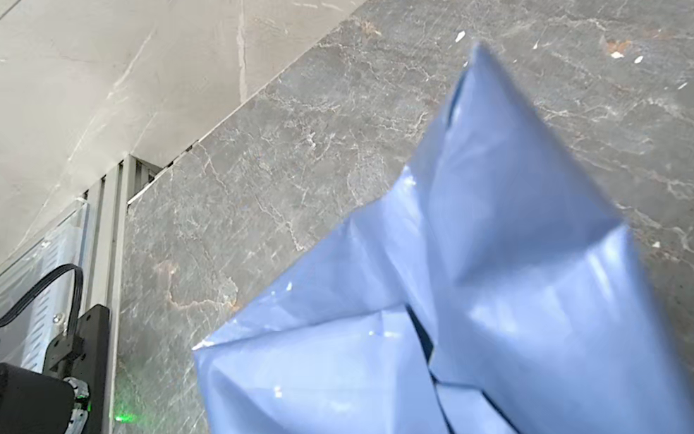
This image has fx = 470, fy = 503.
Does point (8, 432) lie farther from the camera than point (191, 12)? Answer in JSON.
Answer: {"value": false}
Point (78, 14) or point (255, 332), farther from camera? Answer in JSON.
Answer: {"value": "point (78, 14)"}
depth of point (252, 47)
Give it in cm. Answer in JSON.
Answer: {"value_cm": 57.7}
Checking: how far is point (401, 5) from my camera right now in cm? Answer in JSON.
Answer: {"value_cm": 44.4}
